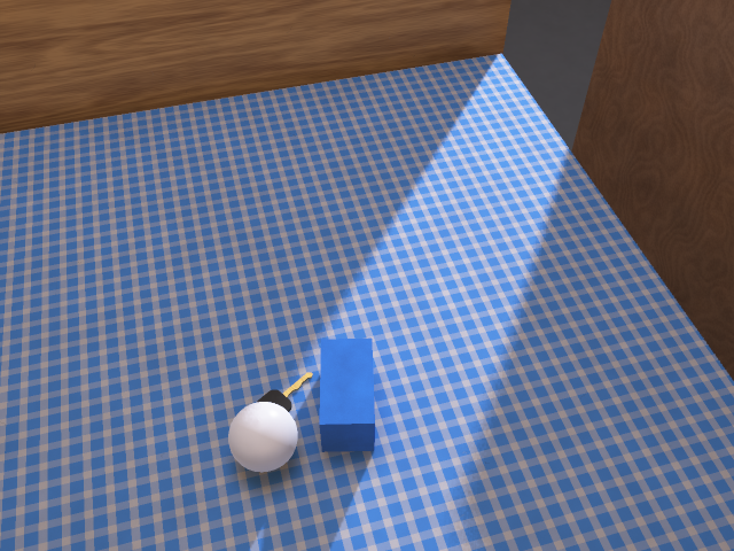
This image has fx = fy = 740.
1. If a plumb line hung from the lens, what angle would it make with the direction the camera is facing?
Around 41°
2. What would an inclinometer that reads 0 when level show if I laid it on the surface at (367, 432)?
Around 90°
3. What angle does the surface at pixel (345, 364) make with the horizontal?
Around 0°
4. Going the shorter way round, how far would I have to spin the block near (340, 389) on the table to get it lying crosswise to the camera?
Around 89°
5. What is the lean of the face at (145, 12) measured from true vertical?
Around 0°
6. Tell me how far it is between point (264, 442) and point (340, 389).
Around 3.1 in
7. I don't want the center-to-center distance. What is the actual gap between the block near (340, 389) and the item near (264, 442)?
Around 0.7 in
